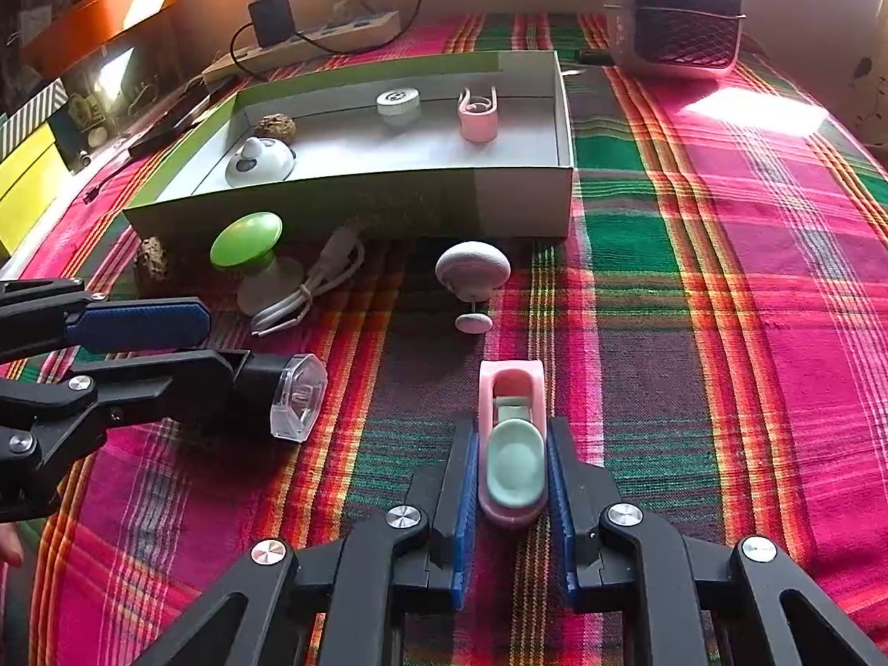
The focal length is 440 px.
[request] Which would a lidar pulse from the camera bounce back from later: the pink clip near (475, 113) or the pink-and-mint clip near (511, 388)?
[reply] the pink clip
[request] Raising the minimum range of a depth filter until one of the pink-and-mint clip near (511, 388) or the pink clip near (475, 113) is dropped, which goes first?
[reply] the pink-and-mint clip
